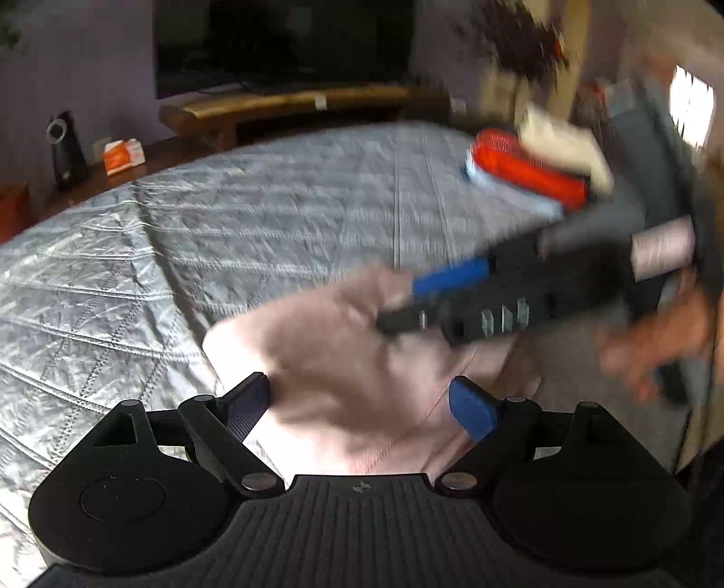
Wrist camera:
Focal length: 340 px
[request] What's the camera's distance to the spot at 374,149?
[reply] 519 millimetres
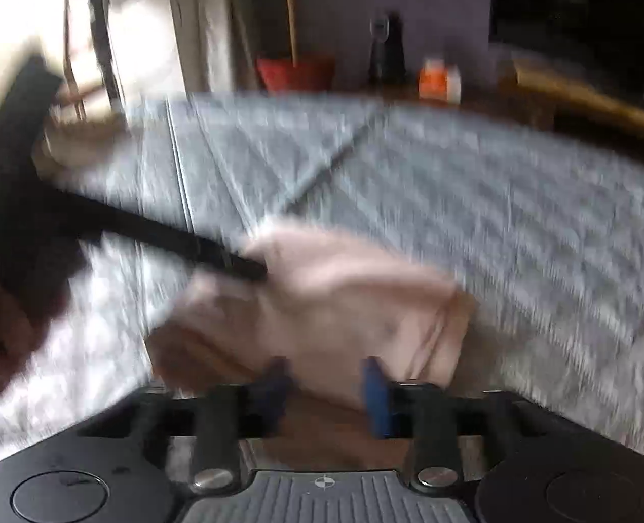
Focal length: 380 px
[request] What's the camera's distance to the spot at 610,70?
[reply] 747 millimetres
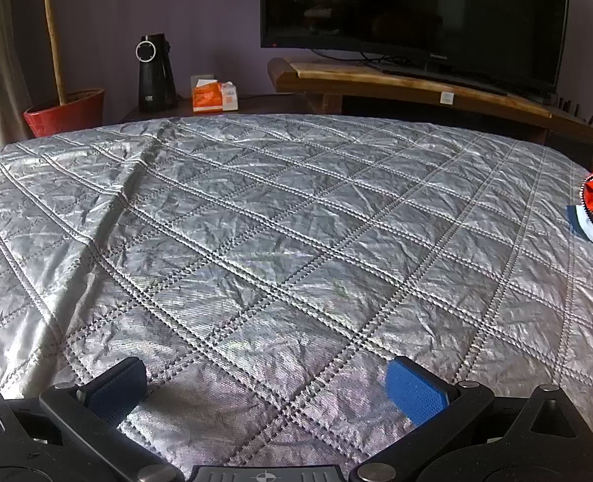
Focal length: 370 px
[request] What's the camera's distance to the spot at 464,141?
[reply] 452 millimetres
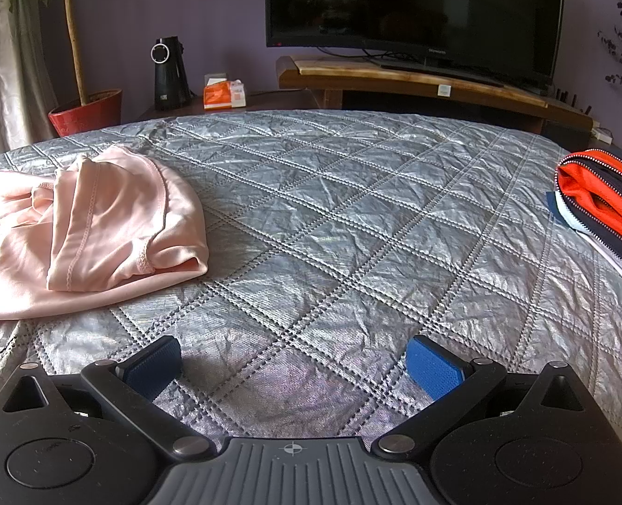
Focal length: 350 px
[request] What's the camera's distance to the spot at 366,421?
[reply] 128 millimetres
